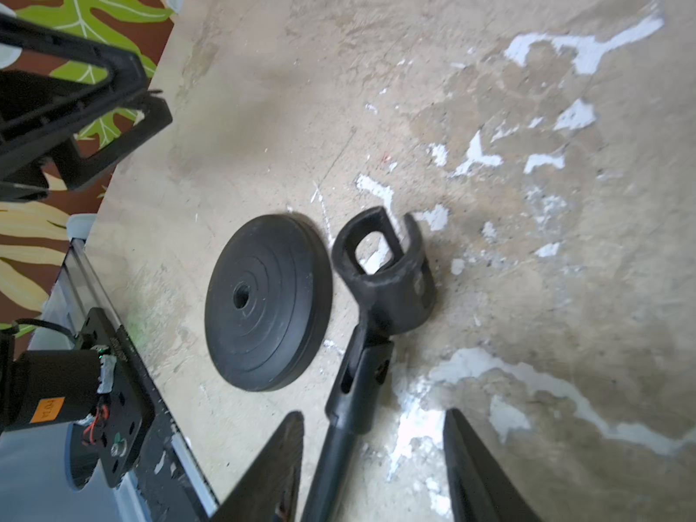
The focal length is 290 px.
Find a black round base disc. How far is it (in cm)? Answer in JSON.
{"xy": [269, 292], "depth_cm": 18.3}
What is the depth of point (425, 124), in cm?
17.4
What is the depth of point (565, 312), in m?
0.120
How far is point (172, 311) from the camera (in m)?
0.279
